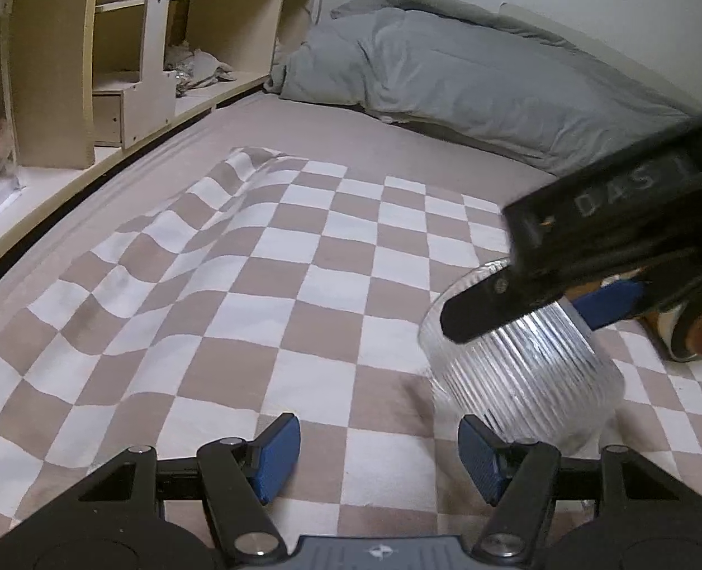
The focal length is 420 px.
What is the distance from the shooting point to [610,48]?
40.30 inches

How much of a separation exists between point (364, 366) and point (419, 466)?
0.199 feet

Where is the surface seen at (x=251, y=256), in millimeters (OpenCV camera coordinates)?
(-65, -19, 269)

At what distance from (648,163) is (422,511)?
14.8cm

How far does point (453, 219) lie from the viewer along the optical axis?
0.369 m

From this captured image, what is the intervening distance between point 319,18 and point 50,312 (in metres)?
1.273

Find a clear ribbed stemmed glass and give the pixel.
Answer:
[523, 370]

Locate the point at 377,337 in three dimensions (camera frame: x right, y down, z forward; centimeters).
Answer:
(1.5, 2.9, 22.9)

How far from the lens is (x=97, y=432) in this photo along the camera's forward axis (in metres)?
0.171

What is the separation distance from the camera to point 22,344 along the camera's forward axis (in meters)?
0.190

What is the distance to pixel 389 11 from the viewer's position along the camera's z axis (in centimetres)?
92.2

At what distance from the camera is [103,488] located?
0.247ft

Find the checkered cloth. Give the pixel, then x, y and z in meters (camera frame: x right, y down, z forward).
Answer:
(269, 298), at (-0.047, 0.007, 0.237)

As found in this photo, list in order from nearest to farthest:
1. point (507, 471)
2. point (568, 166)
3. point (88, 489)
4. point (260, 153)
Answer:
point (88, 489) → point (507, 471) → point (260, 153) → point (568, 166)

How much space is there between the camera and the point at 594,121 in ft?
2.906

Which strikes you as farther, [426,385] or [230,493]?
[426,385]

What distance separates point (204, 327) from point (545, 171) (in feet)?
3.131

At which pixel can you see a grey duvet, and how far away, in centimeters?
(482, 80), 86.4 centimeters

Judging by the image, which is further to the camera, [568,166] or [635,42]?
[635,42]

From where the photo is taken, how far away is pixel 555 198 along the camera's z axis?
0.308 feet
